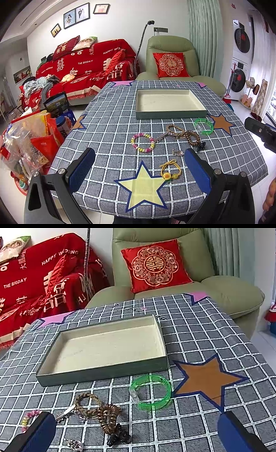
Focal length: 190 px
Operator: At what distance from the camera does the empty tray at (107, 372) appear? No need to be exact.
Robot: around 38 centimetres
Operator: Say whether pixel (7, 355) is located less than 95 centimetres from the camera that shot this. Return a boolean.
Robot: true
Operator: Measure the straight-line distance from pixel (234, 234) to the empty tray at (107, 372). No need to be exact.
Robot: around 124 centimetres
